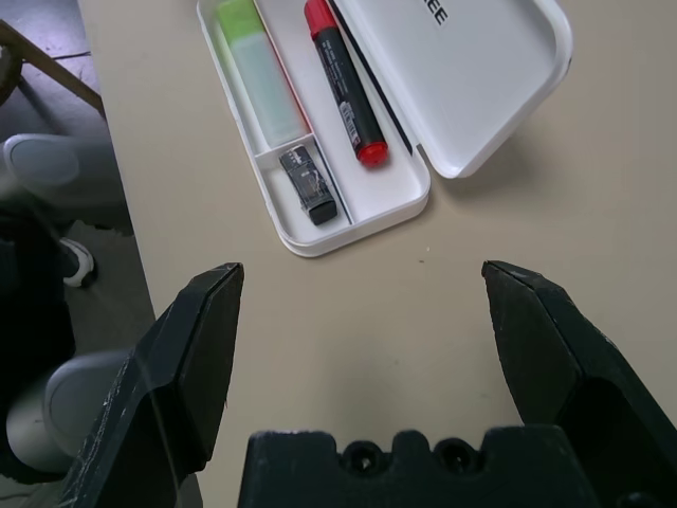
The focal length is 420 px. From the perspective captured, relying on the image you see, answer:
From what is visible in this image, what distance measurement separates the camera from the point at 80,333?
1.00 metres

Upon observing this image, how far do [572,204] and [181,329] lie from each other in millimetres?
217

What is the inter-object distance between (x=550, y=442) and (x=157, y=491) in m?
0.07

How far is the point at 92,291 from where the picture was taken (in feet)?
3.38

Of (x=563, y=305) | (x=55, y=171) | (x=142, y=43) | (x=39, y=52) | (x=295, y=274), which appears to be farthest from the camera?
(x=39, y=52)

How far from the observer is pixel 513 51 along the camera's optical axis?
17.2 centimetres

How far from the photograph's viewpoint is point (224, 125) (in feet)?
0.86

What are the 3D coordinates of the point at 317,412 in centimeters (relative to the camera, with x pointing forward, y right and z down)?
(20.6, -0.7, 7.9)

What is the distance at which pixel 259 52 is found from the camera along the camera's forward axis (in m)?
0.26

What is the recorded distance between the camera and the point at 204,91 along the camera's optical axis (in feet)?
0.89

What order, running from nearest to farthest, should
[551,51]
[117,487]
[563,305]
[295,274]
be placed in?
[117,487]
[563,305]
[551,51]
[295,274]

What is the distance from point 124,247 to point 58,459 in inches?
31.97

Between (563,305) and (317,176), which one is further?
(317,176)

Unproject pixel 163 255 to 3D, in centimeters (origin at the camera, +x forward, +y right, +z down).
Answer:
(23.9, -9.7, 0.1)

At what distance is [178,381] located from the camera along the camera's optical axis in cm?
7.7

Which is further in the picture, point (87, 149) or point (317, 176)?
point (87, 149)

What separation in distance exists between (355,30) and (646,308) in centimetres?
22.4

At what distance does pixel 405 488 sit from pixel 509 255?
187 millimetres

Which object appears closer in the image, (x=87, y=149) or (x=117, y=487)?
(x=117, y=487)

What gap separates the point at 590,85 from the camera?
0.808 feet

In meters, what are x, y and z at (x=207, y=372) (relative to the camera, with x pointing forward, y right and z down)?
(0.092, -0.027, 0.026)

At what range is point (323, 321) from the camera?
0.22m

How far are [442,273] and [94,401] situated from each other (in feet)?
0.97
